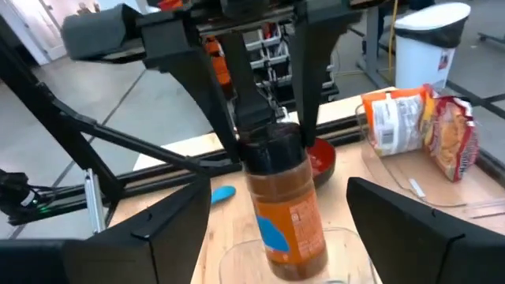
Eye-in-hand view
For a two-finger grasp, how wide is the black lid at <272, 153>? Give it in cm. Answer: approx. 3.7 cm
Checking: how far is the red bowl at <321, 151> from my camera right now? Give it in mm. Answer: approx. 482 mm
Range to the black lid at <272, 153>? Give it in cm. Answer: approx. 14.6 cm
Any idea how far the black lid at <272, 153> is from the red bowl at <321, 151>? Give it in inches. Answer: approx. 14.0 in
